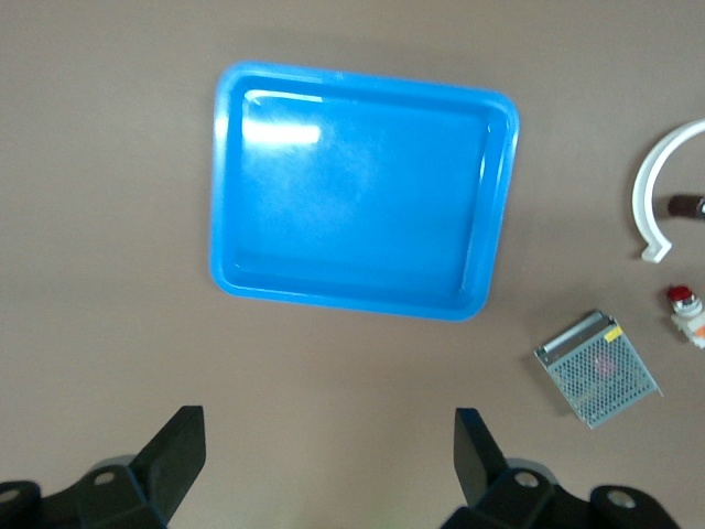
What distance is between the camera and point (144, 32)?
0.472 metres

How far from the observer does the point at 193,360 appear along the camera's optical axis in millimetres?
560

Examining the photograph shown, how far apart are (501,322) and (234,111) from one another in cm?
41.3

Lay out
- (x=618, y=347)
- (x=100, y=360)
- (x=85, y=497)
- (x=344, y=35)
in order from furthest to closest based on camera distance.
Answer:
(x=100, y=360)
(x=618, y=347)
(x=344, y=35)
(x=85, y=497)

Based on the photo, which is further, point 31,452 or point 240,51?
point 31,452

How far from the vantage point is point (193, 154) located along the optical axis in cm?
50.2

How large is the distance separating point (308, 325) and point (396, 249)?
0.148 metres

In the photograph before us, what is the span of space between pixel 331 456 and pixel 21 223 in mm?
497

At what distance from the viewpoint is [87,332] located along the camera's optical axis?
1.807ft

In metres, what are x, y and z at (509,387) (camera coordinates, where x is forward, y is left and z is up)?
(0.571, -0.206, -0.158)

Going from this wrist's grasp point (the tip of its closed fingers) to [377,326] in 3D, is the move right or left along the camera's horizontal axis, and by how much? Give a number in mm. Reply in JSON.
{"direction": "right", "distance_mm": 38}

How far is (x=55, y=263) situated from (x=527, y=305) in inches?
23.54

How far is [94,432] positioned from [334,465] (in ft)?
1.099

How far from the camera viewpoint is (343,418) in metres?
0.580

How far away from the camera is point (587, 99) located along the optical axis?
19.27 inches

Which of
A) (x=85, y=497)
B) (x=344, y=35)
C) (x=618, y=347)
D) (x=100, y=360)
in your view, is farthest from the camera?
(x=100, y=360)

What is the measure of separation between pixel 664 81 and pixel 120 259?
68.0 cm

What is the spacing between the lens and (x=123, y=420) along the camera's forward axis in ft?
1.903

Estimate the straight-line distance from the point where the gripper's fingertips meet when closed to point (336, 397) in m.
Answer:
0.423

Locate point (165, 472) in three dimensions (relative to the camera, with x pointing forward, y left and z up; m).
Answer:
(0.122, 0.055, -0.058)

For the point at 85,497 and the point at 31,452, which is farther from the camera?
the point at 31,452

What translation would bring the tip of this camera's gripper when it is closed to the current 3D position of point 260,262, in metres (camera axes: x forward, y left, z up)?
(0.365, 0.108, 0.070)

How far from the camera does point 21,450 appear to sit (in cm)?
59.0

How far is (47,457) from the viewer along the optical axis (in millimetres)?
593

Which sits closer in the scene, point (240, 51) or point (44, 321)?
point (240, 51)

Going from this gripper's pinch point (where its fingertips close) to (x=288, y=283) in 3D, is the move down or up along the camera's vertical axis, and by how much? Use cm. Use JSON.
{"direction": "up", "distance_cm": 4.5}

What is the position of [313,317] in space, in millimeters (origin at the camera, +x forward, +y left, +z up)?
(547, 54, -62)
